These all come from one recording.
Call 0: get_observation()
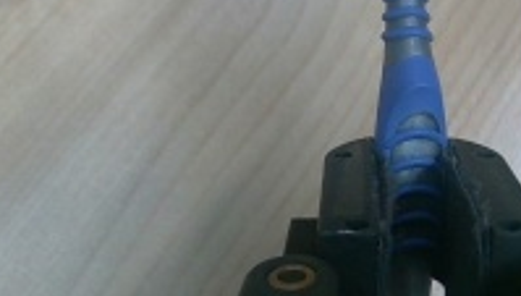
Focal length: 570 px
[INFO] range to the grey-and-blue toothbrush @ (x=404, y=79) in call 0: 109 mm
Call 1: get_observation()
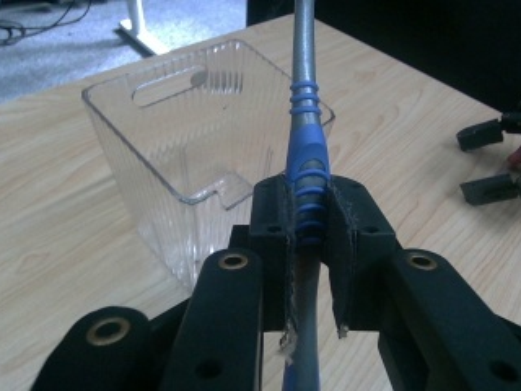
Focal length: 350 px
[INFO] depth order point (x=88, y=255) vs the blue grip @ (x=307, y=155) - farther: point (x=88, y=255)
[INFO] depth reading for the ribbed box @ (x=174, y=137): 247 mm
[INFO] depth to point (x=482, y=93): 1145 mm
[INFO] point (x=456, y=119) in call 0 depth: 163 mm
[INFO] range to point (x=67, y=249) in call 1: 251 mm
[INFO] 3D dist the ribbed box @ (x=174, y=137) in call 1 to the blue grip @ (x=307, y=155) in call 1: 157 mm
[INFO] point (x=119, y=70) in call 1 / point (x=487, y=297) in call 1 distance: 424 mm
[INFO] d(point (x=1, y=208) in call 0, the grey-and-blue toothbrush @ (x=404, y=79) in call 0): 123 mm
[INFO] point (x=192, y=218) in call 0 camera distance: 166 mm
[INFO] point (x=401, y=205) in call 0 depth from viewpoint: 101 mm
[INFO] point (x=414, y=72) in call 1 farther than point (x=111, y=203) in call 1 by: 196 mm
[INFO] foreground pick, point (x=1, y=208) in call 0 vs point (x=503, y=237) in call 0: point (x=503, y=237) in call 0
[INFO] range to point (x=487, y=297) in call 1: 256 mm
